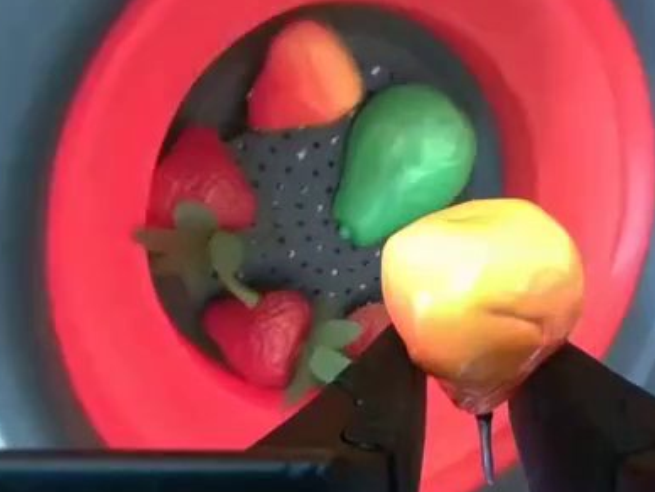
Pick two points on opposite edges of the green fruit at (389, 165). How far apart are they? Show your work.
Actual span ≈ 4.5 cm
Edges: (346, 156), (466, 182)
Span in the image = √((466 − 346)² + (182 − 156)²) = 123 px
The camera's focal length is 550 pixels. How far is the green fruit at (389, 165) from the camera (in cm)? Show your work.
Distance from the camera = focal length × actual span / span in the image = 550 × 4.5 / 123 = 20.1 cm
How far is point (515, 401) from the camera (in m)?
0.090
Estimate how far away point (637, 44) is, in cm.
16.1
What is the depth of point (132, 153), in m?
0.130
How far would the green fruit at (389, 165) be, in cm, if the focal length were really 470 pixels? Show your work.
Distance from the camera = focal length × actual span / span in the image = 470 × 4.5 / 123 = 17.2 cm
